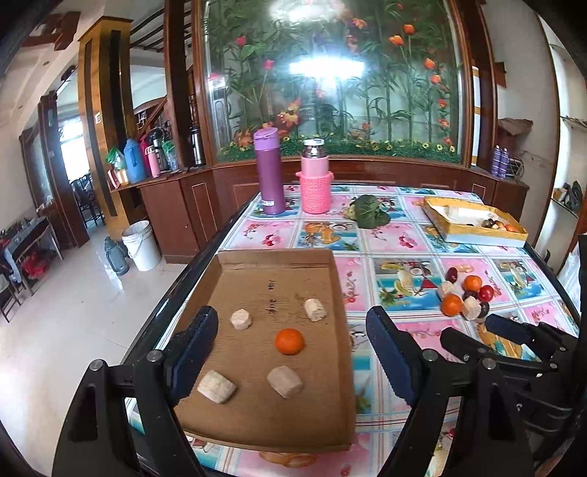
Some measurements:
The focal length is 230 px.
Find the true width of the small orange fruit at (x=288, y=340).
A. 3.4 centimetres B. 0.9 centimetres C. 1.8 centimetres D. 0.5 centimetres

A

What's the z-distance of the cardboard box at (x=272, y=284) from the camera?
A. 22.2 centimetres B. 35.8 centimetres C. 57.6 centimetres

B

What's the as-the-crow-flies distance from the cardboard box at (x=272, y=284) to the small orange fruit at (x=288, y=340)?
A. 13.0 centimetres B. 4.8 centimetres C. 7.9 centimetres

A

